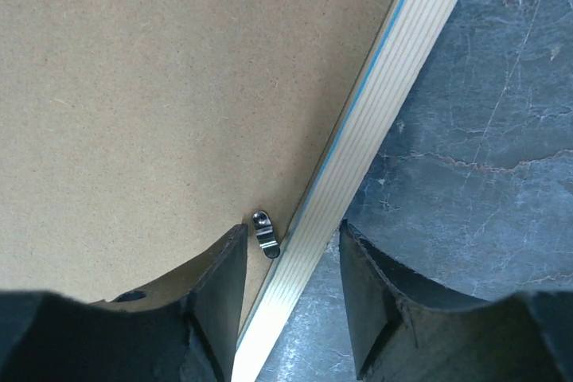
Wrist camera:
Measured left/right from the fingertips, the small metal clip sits 0.012m to the left.
